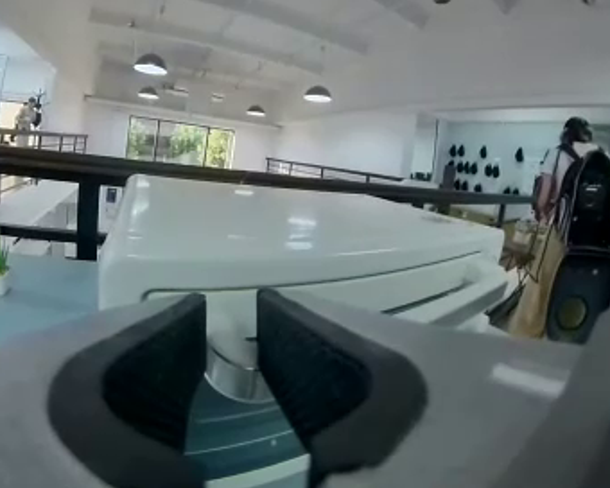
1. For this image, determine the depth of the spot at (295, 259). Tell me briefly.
The spot at (295, 259) appears at a camera distance of 6.0 in.
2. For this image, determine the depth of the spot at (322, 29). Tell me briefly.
The spot at (322, 29) appears at a camera distance of 150.2 in.
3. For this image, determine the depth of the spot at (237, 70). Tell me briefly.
The spot at (237, 70) appears at a camera distance of 189.2 in.
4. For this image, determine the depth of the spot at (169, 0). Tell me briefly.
The spot at (169, 0) appears at a camera distance of 104.1 in.
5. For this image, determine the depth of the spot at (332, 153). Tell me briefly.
The spot at (332, 153) appears at a camera distance of 217.8 in.
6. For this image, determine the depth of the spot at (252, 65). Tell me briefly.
The spot at (252, 65) appears at a camera distance of 188.8 in.
